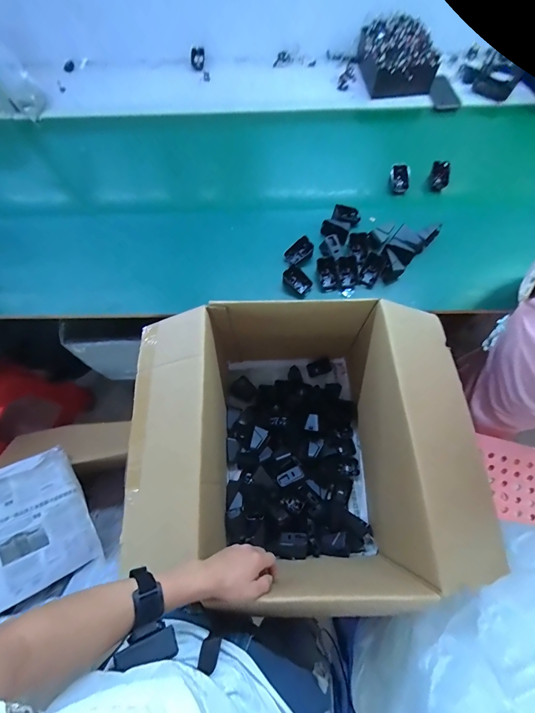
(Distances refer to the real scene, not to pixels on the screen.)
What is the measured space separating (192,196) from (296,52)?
580 millimetres

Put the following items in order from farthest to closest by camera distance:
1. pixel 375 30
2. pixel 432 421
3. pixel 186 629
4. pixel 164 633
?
1. pixel 375 30
2. pixel 432 421
3. pixel 186 629
4. pixel 164 633

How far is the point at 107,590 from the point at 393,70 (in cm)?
136.3

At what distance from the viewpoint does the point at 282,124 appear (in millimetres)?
1106

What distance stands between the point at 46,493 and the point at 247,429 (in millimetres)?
616

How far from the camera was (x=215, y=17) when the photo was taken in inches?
41.55

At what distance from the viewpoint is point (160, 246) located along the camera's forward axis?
4.009 feet

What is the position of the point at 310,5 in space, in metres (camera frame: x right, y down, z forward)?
(0.139, -1.142, 1.036)

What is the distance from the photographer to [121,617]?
1.315ft

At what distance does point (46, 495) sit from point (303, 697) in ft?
2.70

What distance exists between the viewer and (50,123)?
103.7 cm

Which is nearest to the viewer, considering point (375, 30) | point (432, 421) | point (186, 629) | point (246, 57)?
point (186, 629)

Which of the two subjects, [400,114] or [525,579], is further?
[400,114]

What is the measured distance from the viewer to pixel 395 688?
0.58m

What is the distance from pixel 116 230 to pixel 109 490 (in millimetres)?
904

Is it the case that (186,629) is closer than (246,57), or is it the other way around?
(186,629)

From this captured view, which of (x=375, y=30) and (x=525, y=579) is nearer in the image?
(x=525, y=579)

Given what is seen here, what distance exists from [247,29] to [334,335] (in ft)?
3.51

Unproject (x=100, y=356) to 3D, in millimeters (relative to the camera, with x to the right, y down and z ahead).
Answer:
(-495, -2, 960)

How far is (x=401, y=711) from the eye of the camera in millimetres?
535

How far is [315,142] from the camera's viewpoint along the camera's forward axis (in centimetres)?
116.3

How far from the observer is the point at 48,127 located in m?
1.04

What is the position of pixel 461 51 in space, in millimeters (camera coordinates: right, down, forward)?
(628, -987, 1050)
